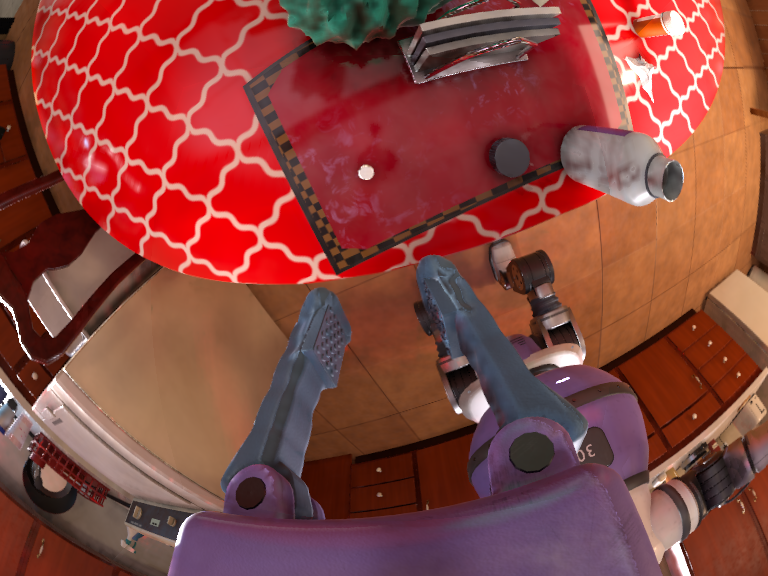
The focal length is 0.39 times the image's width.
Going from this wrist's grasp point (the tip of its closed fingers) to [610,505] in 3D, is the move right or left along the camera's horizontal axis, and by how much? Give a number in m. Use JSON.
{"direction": "right", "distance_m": 0.032}

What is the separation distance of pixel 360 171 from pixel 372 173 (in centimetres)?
1.4

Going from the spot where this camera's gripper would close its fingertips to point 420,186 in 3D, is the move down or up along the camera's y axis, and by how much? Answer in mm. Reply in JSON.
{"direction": "up", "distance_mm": 128}

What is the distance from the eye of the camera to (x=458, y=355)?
0.105 meters

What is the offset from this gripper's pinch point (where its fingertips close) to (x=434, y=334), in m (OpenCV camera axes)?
(0.158, 0.139, 0.771)

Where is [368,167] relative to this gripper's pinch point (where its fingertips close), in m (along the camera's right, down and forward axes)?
(-0.017, -0.145, 0.187)

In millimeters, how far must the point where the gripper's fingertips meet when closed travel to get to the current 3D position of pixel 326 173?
250

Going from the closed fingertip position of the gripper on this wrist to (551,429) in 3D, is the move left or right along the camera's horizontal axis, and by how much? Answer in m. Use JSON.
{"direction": "right", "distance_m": 0.035}

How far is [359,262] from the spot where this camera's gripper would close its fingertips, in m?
0.261

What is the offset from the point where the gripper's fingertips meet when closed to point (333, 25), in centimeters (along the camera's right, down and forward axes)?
(-4.2, -22.9, 4.5)

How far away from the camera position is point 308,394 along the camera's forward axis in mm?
98

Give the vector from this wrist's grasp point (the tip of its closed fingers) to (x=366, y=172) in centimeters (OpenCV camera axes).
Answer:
(-1.9, -13.9, 19.0)

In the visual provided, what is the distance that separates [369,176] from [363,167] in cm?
1.3

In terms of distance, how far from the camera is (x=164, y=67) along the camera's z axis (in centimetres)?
23.7

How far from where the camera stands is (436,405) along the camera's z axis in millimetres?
1721

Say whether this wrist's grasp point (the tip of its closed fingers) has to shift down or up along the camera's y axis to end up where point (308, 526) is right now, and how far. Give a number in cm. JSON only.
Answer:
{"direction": "down", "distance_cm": 3.5}

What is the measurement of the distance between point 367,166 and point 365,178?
15 mm

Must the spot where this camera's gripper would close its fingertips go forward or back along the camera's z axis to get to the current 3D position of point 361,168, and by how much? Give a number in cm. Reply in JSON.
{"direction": "forward", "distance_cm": 18.8}

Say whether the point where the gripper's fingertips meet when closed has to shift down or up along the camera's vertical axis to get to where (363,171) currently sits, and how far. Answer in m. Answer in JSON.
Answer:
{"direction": "up", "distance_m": 0.140}

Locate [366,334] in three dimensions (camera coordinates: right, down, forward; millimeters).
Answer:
(-84, 224, 1416)
